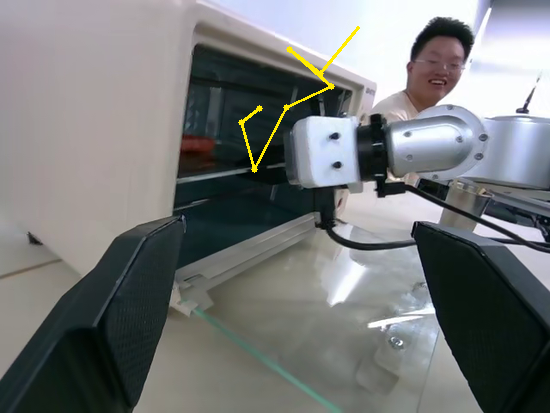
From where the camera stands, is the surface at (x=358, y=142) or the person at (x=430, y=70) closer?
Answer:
surface at (x=358, y=142)
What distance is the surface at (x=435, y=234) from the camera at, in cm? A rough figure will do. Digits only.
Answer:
9
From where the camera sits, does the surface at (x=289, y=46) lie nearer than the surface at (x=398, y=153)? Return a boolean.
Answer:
True
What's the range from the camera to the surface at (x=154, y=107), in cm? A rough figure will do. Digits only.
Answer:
17
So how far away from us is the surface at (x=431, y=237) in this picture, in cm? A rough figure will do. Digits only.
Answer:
9
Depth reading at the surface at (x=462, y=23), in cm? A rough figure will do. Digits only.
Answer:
92
